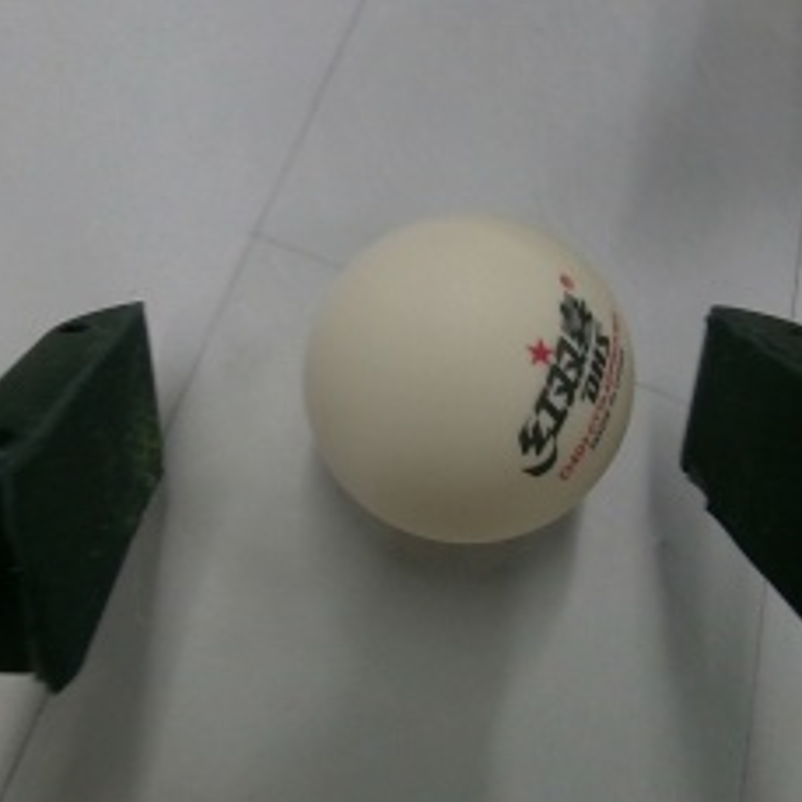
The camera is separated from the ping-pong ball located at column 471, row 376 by 7.6 cm.
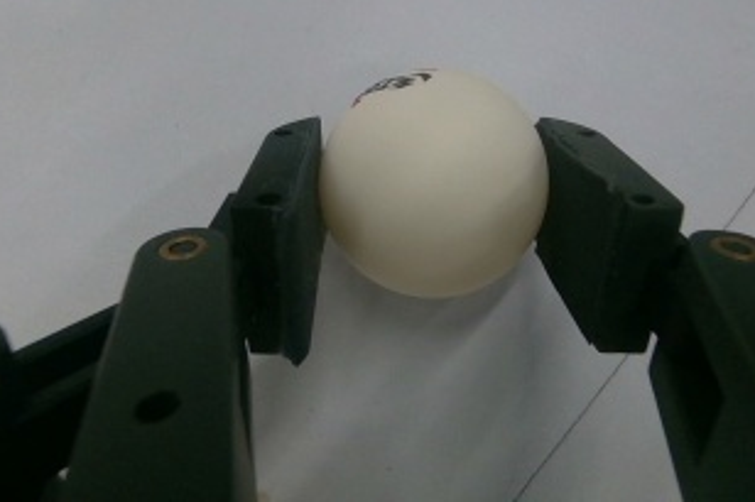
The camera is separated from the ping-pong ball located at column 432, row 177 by 8.4 cm.
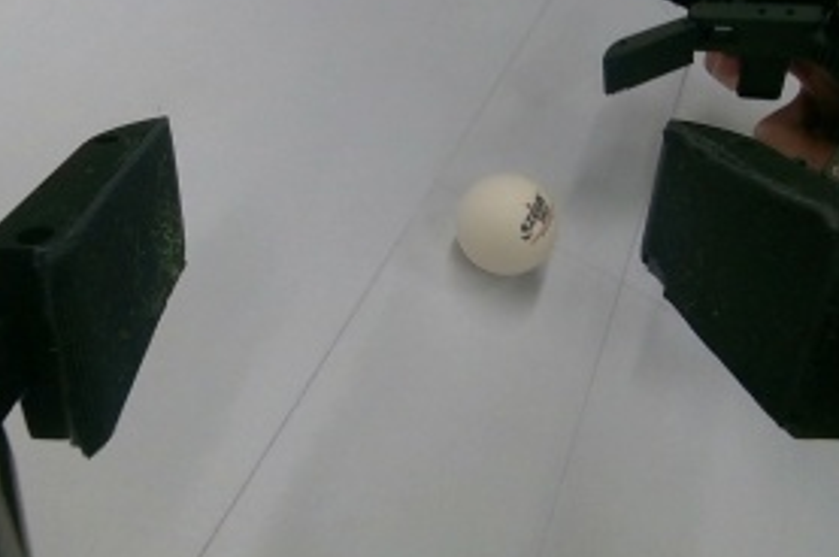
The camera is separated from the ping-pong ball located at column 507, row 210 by 24.7 cm.
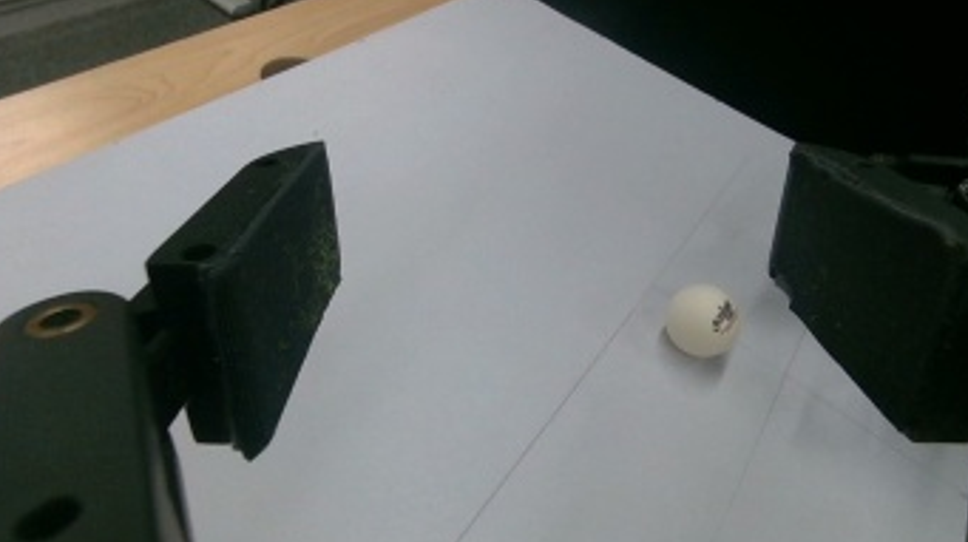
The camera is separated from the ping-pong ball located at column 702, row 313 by 32.9 cm.
